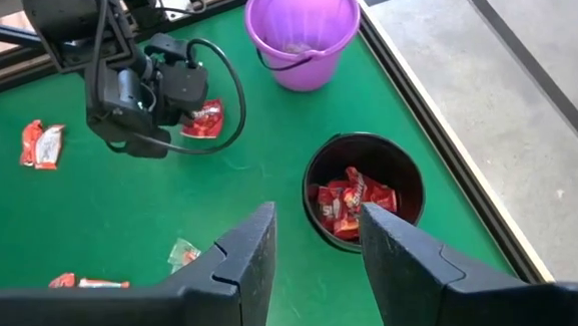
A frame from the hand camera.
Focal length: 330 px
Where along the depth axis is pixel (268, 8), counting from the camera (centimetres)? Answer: 52.4 cm
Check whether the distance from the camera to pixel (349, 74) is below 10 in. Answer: no
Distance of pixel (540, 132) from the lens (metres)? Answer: 1.420 m
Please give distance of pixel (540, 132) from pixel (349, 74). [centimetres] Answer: 131.1 cm
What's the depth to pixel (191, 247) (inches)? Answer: 19.3 in
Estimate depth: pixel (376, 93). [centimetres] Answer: 57.3 cm
